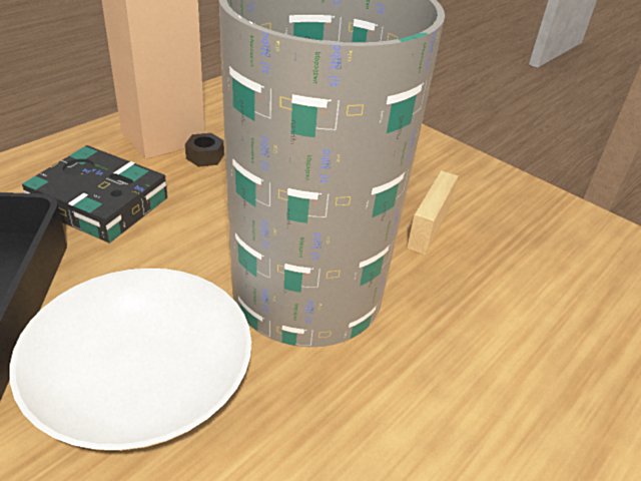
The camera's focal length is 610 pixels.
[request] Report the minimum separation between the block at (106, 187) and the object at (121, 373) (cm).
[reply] 6.8 cm
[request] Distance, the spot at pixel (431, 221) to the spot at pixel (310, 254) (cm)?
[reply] 15.2 cm
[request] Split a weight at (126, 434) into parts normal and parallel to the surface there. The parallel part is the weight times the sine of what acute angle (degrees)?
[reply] 32 degrees
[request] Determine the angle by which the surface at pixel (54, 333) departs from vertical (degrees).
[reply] 43 degrees
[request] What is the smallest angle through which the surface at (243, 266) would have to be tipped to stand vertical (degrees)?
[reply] 1 degree
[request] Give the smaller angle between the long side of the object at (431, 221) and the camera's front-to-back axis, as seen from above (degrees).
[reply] 21 degrees
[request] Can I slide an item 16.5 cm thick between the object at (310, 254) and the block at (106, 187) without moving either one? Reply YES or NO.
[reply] NO
